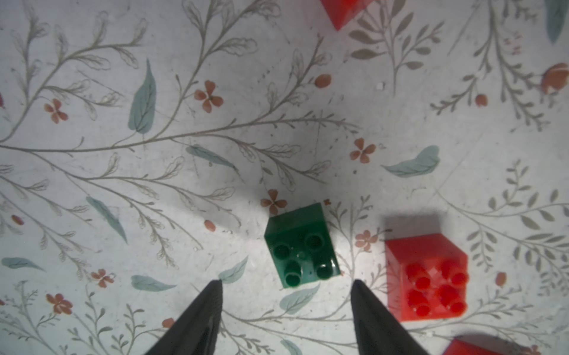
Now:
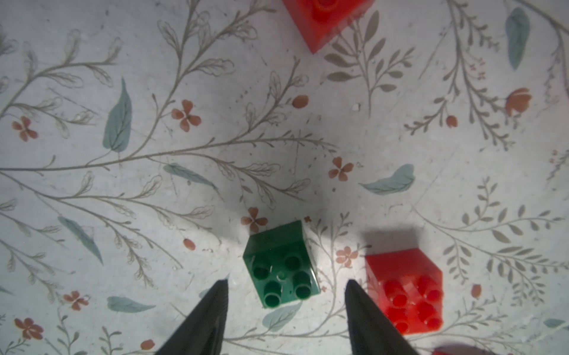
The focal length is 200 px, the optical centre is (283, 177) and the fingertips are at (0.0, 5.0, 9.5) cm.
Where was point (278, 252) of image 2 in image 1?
[298, 233]
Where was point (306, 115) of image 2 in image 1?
[328, 94]
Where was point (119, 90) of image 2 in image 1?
[144, 72]
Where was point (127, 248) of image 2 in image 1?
[150, 229]
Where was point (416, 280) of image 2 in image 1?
[439, 265]
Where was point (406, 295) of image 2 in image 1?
[429, 278]
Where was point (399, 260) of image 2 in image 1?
[420, 244]
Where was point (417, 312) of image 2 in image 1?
[440, 297]
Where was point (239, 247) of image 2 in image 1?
[259, 229]
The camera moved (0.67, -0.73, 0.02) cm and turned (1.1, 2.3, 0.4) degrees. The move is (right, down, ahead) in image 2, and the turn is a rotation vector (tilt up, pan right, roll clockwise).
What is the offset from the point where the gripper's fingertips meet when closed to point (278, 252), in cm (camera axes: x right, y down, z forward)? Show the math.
In image 1: (298, 233)
Lens distortion: small
Without the rotation = (298, 233) rotated by (-1.1, -2.3, -0.4) degrees = (290, 237)
Parallax in y = 237 - 252 = -15 px
Pixels from centre = 237 - 177 = 60 px
Depth = (focal length * move down - pixels from centre * move ahead) / parallax = (200 * (-0.73) - 60 * 0.02) / (-15) = (-146 - 1.2) / (-15) = -147.2 / (-15) = 9.8 cm
Right of the camera: about -0.3 cm
Down from the camera: about 3.5 cm
Offset = (right, down, depth) - fingertips = (-0.3, 3.5, 9.8) - (0.0, 5.0, 9.5) = (-0.3, -1.5, 0.3) cm
Between the fingers? maybe
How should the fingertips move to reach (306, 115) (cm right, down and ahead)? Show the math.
In image 1: (328, 94)
Lens distortion: small, but non-square pixels can throw off triangulation
Depth: about 10.0 cm
Right of the camera: about 1.1 cm
Down from the camera: about -2.9 cm
Offset = (right, down, depth) - fingertips = (1.1, -2.9, 10.0) - (0.0, 5.0, 9.5) = (1.1, -7.9, 0.5) cm
Between the fingers? no
